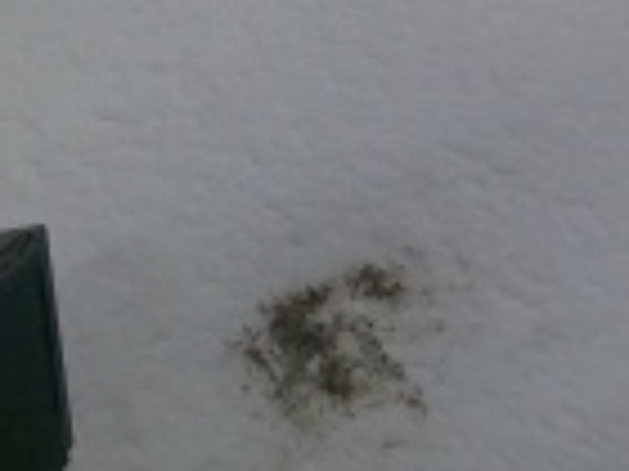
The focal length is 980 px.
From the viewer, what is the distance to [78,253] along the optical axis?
5.00 inches

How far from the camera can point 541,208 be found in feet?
0.42

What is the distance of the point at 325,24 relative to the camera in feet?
0.46

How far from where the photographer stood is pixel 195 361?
0.12 metres

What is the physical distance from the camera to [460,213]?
12.9cm

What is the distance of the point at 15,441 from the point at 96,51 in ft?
0.22

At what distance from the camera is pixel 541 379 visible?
120 millimetres

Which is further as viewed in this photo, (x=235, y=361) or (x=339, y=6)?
(x=339, y=6)

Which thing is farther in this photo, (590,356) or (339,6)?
(339,6)

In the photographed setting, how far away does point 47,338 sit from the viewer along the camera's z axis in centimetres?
9.4

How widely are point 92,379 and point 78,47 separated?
0.156 ft

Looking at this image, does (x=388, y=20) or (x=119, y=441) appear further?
(x=388, y=20)

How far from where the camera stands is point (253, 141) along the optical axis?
0.13 meters

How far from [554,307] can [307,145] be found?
3.9 centimetres

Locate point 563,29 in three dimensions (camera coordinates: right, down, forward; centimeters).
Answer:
(3.7, -3.1, 14.0)

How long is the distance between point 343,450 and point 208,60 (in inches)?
2.26

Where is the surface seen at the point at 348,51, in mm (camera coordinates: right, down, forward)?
(5, -26, 139)

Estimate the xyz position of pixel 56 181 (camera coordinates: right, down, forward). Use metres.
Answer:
(-0.033, -0.007, 0.131)

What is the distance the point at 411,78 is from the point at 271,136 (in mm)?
21

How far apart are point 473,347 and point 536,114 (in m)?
0.04

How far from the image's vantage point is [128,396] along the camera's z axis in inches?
4.71
